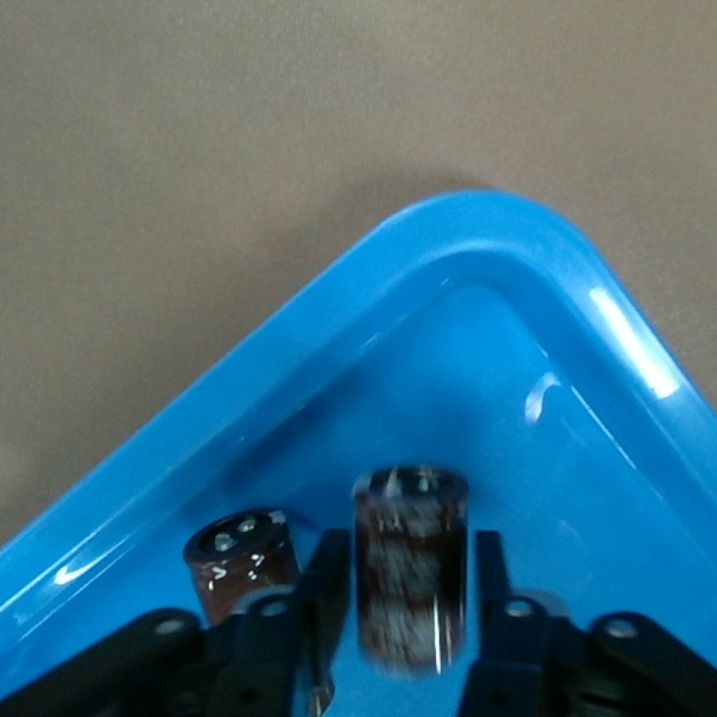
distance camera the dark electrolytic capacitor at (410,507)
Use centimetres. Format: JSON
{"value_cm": 13.3}
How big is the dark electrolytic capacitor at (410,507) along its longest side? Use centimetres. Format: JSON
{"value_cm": 4.9}
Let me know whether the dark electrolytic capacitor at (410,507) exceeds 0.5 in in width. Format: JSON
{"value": true}
